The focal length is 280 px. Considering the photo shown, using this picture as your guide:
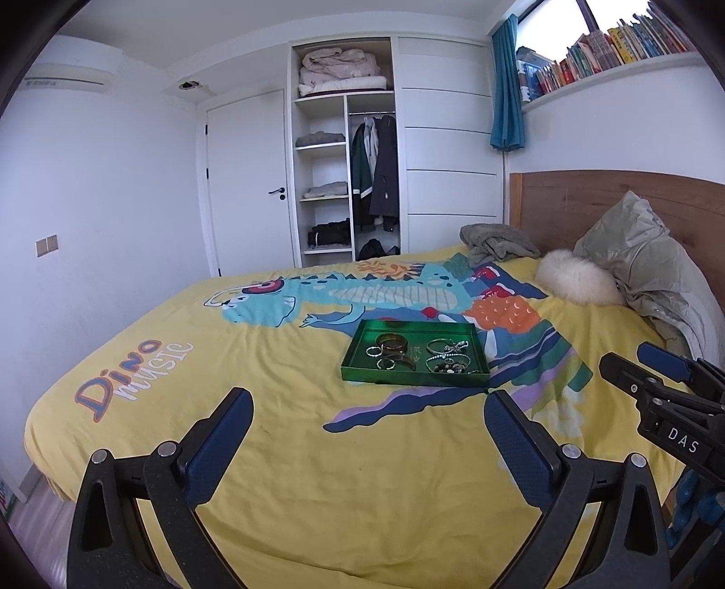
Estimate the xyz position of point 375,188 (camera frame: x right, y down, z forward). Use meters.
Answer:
(0.046, -0.800, 1.738)

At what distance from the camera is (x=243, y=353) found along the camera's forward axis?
2.169 ft

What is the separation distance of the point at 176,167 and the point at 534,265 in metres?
2.761

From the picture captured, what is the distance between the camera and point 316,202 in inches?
86.69

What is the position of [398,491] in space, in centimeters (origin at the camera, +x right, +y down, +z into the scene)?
(4.0, 25.2, 32.5)

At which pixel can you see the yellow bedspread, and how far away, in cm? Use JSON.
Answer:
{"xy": [290, 444], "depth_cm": 41.0}

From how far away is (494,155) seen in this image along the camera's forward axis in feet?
5.133

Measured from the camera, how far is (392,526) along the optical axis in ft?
0.905

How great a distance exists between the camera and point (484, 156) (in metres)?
1.574

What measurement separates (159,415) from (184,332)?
431 mm

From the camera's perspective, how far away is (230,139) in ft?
6.666

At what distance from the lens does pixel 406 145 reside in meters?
1.581

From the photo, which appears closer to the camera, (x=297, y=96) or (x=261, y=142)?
(x=297, y=96)

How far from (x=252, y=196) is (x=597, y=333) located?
2.618 metres

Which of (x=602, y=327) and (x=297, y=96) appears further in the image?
(x=297, y=96)

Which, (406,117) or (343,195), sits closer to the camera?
(406,117)

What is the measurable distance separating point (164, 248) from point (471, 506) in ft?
8.273

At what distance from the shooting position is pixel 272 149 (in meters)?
2.084
